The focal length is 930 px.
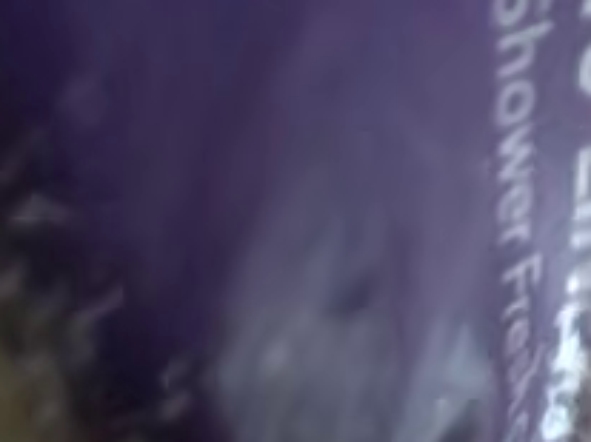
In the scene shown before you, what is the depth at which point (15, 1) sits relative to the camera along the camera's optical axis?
71mm

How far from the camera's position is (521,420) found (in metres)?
0.09

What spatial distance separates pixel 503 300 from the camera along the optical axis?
0.295ft

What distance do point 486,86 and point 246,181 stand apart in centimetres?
2.3

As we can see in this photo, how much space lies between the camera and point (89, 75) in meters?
0.07

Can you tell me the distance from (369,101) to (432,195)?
1.1cm

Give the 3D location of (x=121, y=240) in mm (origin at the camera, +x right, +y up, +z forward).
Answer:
(-14, -2, 77)

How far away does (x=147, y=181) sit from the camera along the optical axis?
7.7 centimetres

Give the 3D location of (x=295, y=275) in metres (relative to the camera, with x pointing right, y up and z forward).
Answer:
(0.000, -0.005, 0.081)

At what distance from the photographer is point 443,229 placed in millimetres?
86

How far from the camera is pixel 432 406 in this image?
86mm

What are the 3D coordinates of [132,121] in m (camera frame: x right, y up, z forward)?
(-0.013, 0.008, 0.076)

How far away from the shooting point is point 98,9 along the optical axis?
7.3cm

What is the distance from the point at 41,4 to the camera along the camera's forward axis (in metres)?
0.07

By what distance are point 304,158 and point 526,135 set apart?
2.2 cm

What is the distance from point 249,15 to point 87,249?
23 millimetres

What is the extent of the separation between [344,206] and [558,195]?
0.078ft
